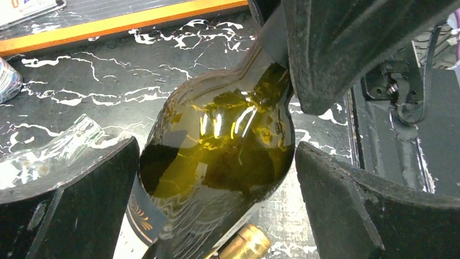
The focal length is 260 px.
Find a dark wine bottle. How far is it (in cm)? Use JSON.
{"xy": [215, 159], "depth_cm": 11.2}
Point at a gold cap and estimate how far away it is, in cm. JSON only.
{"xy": [250, 245], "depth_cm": 22.9}
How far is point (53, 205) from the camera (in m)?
0.07
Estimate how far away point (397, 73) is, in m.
0.32
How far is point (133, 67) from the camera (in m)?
0.34
